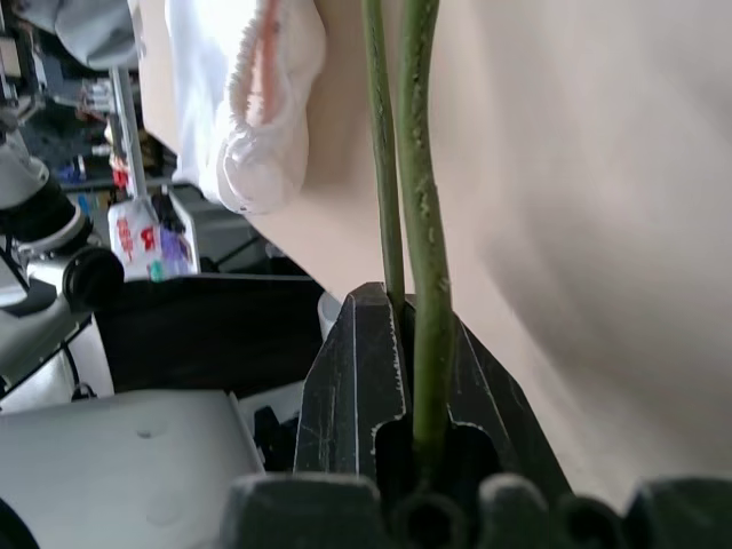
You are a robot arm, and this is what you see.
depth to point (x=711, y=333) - 8 cm.
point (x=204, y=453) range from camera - 29 cm.
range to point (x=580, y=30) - 9 cm.
